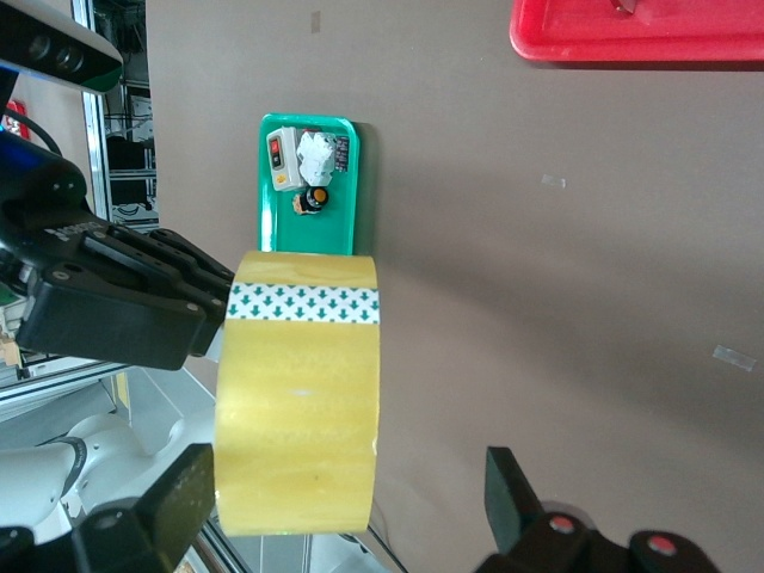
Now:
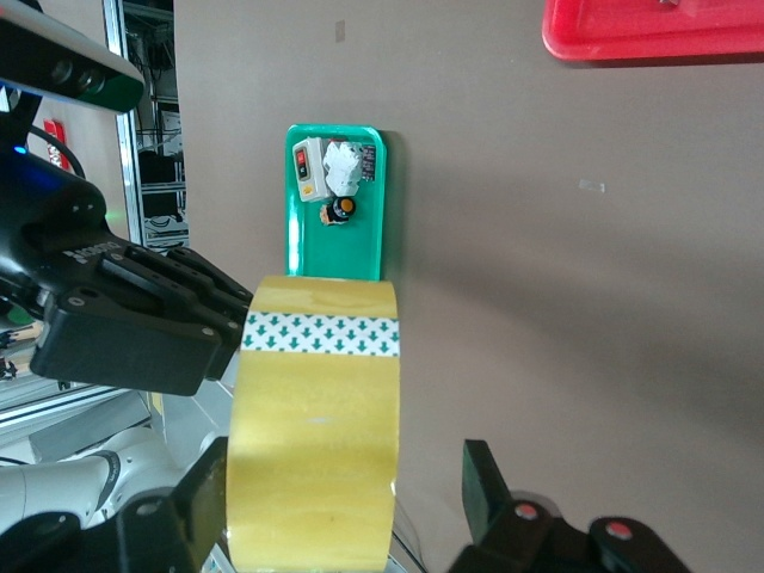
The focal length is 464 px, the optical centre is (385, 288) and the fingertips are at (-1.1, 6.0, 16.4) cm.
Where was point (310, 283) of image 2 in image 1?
[292, 257]
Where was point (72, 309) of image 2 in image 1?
[57, 282]
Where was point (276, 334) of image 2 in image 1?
[260, 304]
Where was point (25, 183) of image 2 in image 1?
[4, 160]
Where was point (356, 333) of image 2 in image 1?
[337, 302]
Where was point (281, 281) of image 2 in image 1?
[262, 255]
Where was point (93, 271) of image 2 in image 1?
[76, 249]
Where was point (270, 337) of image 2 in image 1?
[254, 306]
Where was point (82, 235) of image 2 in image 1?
[63, 214]
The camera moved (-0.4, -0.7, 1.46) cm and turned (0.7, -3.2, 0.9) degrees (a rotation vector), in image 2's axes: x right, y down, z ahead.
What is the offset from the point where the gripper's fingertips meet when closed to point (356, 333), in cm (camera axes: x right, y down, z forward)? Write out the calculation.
In image 1: (337, 302)
Lens distortion: small
Without the rotation = (337, 302) rotated by (-0.7, 3.2, -0.9) degrees = (363, 308)
Shift in y = 308 - 333 = -25 px
Pixels from centre = 308 - 288 = 20 px
Depth = (focal length * move down - pixels from centre * move ahead) / shift = (464 * (-0.7) - 20 * 1.46) / (-25) = (-324.8 - 29.2) / (-25) = -354 / (-25) = 14.2 cm
Right of the camera = (x - centre x) * depth / focal length = (356 - 385) * 14.2 / 464 = -0.9 cm
Down from the camera = (y - centre y) * depth / focal length = (333 - 288) * 14.2 / 464 = 1.4 cm
From the fingertips = (right, down, depth) - fingertips = (-0.9, 1.4, 14.2) - (-1.1, 6.0, 16.4) = (0.2, -4.6, -2.2) cm
Would closing now pinch that exact spot? no
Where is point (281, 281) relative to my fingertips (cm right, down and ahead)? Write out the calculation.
In image 1: (262, 255)
Lens distortion: small
Without the rotation = (262, 255) rotated by (-0.7, 3.2, -0.9) degrees = (289, 263)
Shift in y = 263 - 281 = -18 px
Pixels from centre = 263 - 288 = -25 px
Depth = (focal length * move down - pixels from centre * move ahead) / shift = (464 * (-0.7) - (-25) * 1.46) / (-18) = (-324.8 - (-36.5)) / (-18) = -288.3 / (-18) = 16.0 cm
Right of the camera = (x - centre x) * depth / focal length = (281 - 385) * 16.0 / 464 = -3.6 cm
Down from the camera = (y - centre y) * depth / focal length = (281 - 288) * 16.0 / 464 = -0.2 cm
From the fingertips = (right, down, depth) - fingertips = (-3.6, -0.2, 16.0) - (-1.1, 6.0, 16.4) = (-2.5, -6.2, -0.4) cm
Would closing now pinch that exact spot? no
